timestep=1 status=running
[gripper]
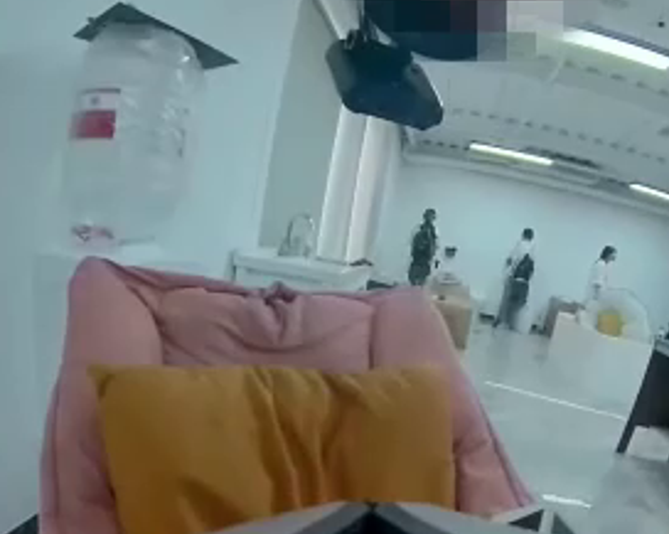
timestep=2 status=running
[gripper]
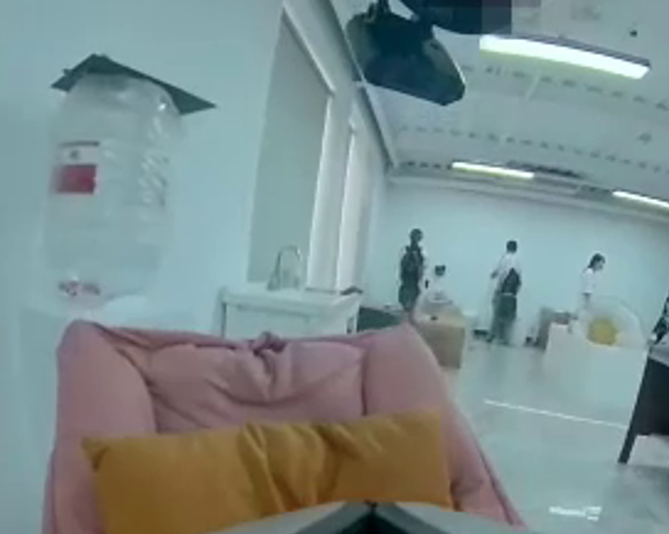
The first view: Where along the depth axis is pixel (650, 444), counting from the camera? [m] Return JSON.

{"estimate_m": 1.85}

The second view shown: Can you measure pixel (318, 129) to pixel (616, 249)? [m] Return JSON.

{"estimate_m": 3.99}

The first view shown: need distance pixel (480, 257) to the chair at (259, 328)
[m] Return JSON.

{"estimate_m": 4.57}

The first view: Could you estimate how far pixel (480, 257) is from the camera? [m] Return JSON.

{"estimate_m": 4.64}

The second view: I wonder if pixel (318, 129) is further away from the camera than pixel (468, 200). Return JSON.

{"estimate": false}

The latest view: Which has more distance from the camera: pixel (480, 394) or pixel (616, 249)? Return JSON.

{"estimate": "pixel (616, 249)"}

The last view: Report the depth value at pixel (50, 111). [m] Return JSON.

{"estimate_m": 0.77}

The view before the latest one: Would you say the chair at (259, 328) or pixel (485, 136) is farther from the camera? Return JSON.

{"estimate": "pixel (485, 136)"}

